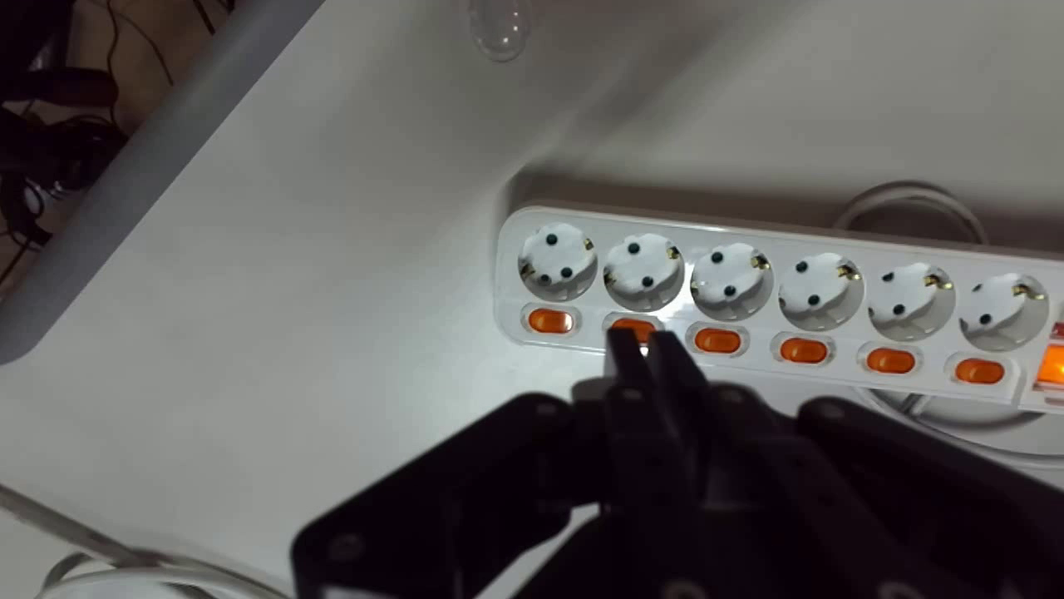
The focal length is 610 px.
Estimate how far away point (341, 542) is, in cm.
8.5
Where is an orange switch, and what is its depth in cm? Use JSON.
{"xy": [888, 360], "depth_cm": 29.9}
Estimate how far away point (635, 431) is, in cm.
10.9
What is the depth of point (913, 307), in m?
0.304
